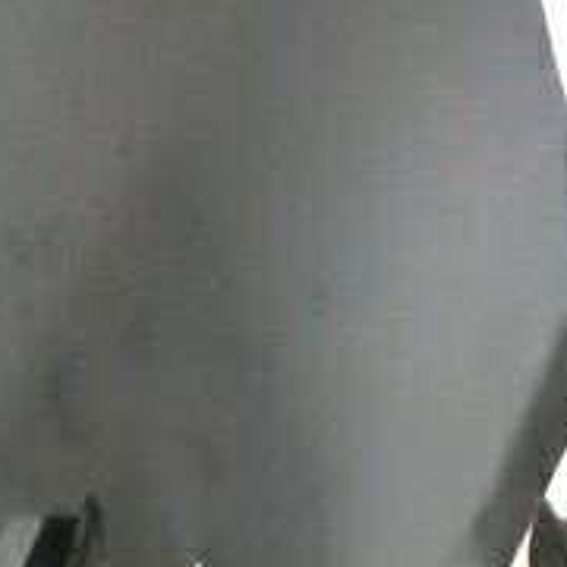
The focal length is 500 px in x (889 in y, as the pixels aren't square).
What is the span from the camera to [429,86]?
177 millimetres

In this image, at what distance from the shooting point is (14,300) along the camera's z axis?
181 mm

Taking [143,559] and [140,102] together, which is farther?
[143,559]

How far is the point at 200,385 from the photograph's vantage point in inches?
7.74

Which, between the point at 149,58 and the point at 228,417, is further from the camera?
the point at 228,417

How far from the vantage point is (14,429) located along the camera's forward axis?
19.3 centimetres

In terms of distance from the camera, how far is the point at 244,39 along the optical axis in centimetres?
16.7

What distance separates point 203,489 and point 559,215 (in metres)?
0.16

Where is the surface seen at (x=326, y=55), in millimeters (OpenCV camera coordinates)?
(15, -44, 171)

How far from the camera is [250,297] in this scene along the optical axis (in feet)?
0.62

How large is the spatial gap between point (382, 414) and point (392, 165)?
6.1 cm

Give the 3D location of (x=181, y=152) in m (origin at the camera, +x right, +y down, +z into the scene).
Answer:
(-0.036, -0.026, 0.174)

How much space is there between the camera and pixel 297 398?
202mm

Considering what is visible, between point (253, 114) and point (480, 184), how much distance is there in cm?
8.7

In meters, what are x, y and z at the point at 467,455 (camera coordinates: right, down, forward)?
(0.081, 0.043, 0.218)

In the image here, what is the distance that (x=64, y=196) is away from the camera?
17.4cm

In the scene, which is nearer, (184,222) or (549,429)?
(184,222)

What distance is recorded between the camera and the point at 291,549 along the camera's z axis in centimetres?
22.0

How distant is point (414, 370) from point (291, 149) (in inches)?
2.95

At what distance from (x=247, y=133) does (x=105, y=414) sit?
0.275ft

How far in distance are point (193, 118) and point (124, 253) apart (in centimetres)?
3.8
